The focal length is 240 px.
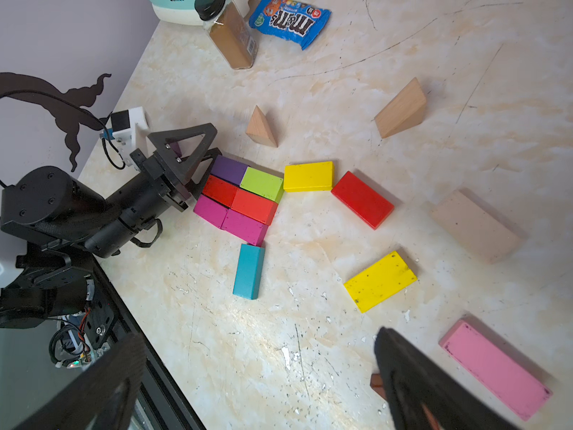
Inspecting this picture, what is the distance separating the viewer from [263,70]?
0.38m

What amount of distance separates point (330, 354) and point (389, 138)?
0.23 metres

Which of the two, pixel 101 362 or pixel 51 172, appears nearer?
pixel 101 362

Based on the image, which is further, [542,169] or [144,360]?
[542,169]

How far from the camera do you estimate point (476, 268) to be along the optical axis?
9.58 inches

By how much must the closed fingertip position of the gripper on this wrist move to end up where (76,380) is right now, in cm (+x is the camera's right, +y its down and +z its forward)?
(-5.0, -0.2, -3.2)

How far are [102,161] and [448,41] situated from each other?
2.103ft

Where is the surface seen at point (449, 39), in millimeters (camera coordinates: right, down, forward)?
(183, -186, 291)

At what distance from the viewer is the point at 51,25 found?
43.5cm

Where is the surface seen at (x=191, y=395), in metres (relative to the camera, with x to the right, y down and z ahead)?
(-0.128, 0.222, 0.314)

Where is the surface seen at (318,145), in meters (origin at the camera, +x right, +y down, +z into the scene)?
(0.040, -0.086, 0.321)

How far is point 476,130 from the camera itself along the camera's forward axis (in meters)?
0.27

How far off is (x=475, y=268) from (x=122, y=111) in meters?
0.44

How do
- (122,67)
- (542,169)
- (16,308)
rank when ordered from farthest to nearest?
(122,67) → (16,308) → (542,169)

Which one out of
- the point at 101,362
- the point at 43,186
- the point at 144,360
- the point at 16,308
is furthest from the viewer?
the point at 16,308

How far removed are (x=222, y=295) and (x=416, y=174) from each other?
0.27m

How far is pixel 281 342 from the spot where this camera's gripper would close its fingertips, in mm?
213

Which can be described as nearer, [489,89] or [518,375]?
[518,375]

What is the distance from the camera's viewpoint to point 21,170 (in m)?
0.49

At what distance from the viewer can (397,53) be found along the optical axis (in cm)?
30.9

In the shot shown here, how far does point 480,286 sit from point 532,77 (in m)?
0.19

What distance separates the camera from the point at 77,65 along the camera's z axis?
1.619 ft

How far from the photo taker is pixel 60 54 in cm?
46.3

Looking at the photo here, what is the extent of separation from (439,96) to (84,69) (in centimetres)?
71.1

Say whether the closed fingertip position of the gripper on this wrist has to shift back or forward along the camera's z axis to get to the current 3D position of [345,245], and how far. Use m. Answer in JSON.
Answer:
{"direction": "forward", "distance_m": 0.190}

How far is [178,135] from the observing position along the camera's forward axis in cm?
28.0

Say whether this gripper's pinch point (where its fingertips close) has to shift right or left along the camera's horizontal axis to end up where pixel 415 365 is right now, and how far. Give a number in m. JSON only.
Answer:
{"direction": "right", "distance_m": 0.050}
